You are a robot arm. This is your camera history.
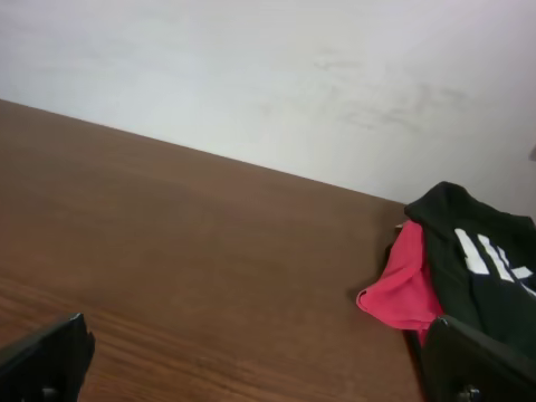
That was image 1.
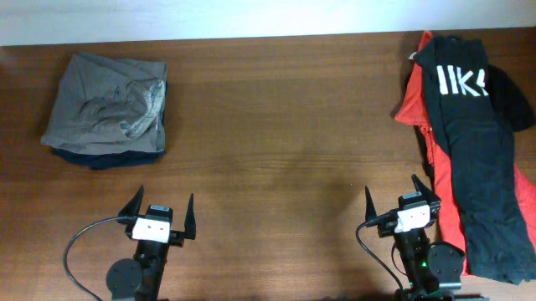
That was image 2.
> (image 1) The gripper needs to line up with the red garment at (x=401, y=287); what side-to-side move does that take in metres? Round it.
Right 0.15 m.
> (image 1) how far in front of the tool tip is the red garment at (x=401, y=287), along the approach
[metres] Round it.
Around 0.24 m.
